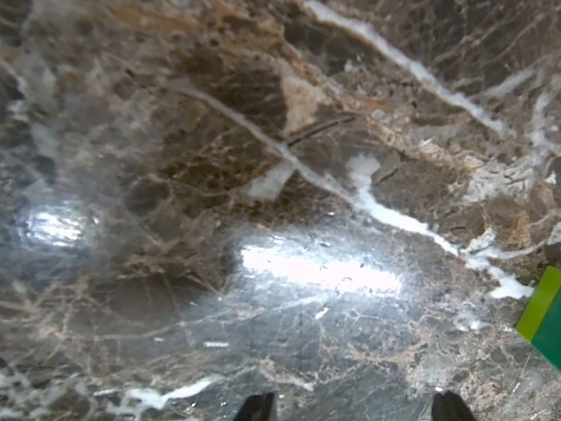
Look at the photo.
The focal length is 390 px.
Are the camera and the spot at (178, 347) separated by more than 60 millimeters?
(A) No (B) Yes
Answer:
B
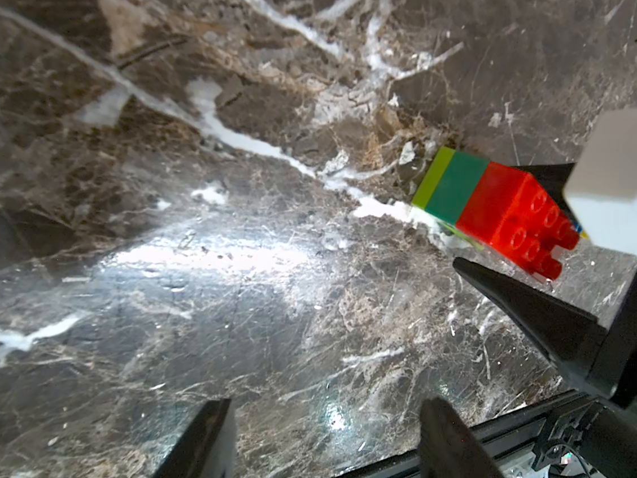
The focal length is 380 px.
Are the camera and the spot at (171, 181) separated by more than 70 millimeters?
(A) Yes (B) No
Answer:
A
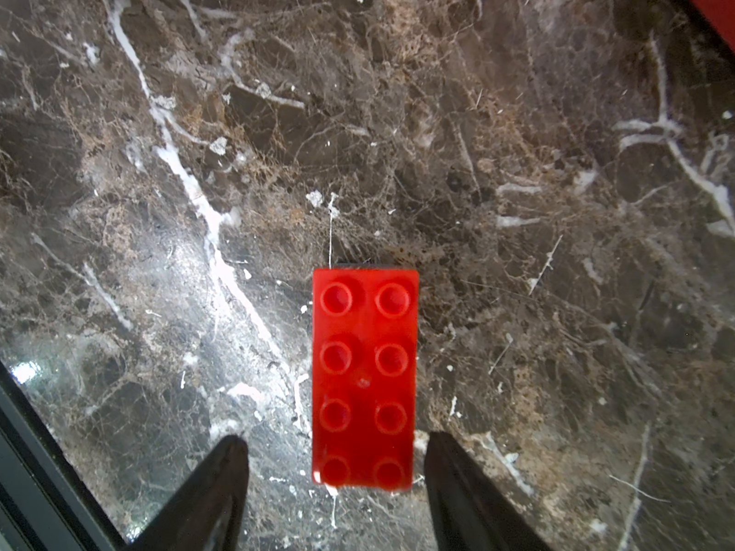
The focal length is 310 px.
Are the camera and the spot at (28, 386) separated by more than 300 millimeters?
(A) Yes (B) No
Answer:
B
